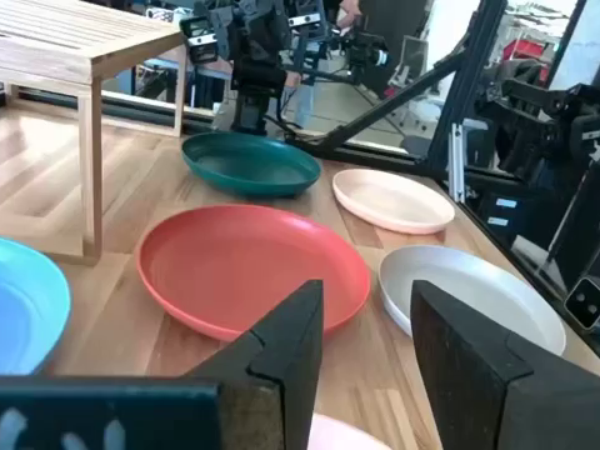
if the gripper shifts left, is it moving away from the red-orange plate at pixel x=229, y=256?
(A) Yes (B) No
(B) No
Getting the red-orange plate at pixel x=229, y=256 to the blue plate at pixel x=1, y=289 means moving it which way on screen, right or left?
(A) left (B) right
(A) left
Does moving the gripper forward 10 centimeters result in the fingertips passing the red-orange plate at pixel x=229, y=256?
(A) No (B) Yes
(A) No
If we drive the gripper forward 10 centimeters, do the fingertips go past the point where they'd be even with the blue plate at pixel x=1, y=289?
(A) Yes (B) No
(B) No
